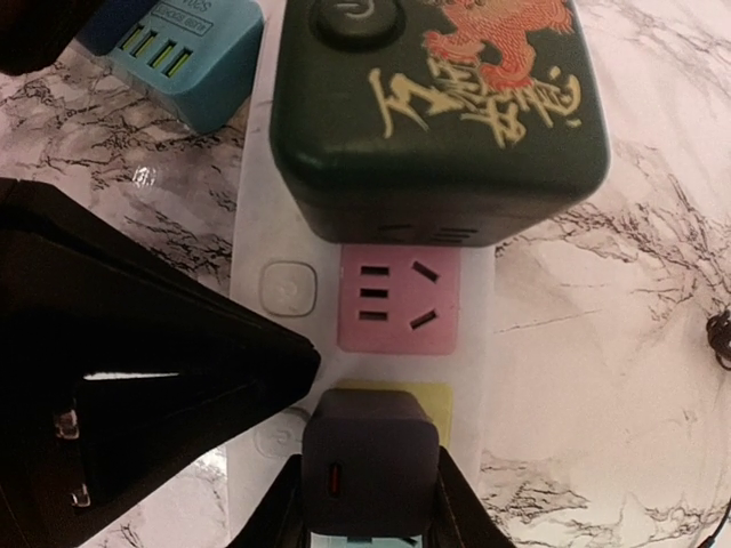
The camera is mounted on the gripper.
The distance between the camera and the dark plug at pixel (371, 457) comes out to 7.4 cm.
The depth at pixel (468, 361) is 10.8 cm.
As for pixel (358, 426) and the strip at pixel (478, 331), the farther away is the strip at pixel (478, 331).
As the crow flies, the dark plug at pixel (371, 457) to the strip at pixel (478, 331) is 5.1 cm.
